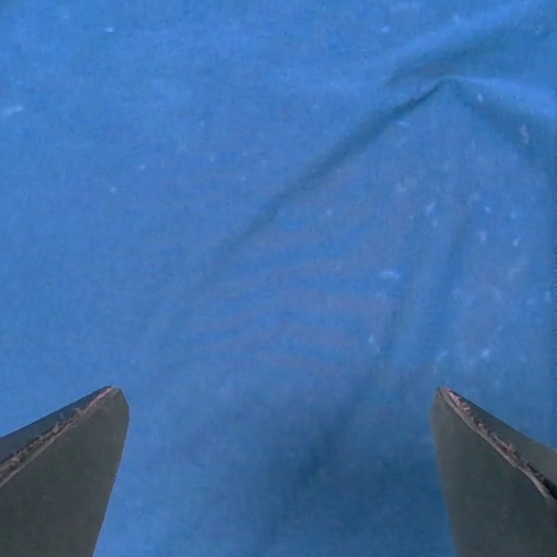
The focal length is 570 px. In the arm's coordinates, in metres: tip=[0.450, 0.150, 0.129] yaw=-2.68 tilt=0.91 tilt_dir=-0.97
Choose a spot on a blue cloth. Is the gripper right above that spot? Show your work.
Blue cloth: pixel (277, 210)
Spot straight below the gripper: (329, 380)
Offset right in the image ≈ -0.025 m
Offset up in the image ≈ 0.078 m
Image right, in the arm's axes = (cos(yaw), sin(yaw)) = (cos(-2.68), sin(-2.68)) = (-0.895, -0.445)
Image up, in the arm's axes = (-sin(yaw), cos(yaw)) = (0.445, -0.895)
Move = offset right × image right + offset up × image up = -0.025 × (-0.895, -0.445) + 0.078 × (0.445, -0.895) = (0.057, -0.059) m
Goal = tip + move = (0.450, 0.150) + (0.057, -0.059) = (0.507, 0.091) m
Length of the move = √(0.057² + (-0.059)²) = 0.082 m
Lined up (within 0.02 m)? 0.082 ≥ 0.02, so no
